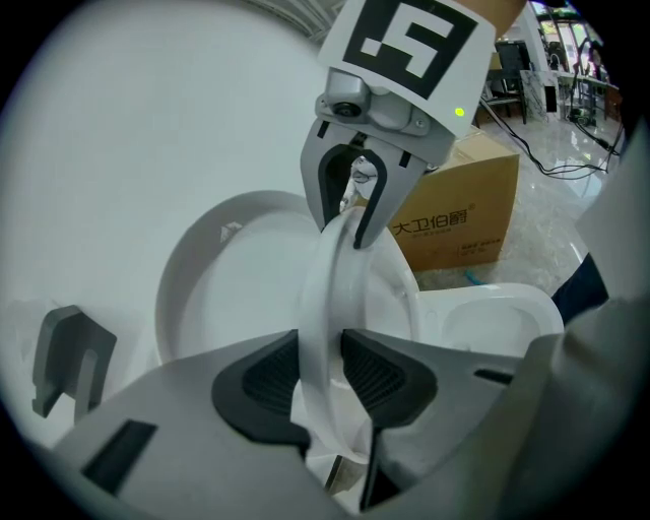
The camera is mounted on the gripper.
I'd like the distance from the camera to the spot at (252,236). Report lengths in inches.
Estimated at 7.2 in.
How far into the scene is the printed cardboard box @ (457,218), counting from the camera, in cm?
Approximately 52.6 cm.
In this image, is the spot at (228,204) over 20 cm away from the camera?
No.
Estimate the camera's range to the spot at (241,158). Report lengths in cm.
34.7 cm.
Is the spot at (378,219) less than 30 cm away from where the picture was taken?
Yes.
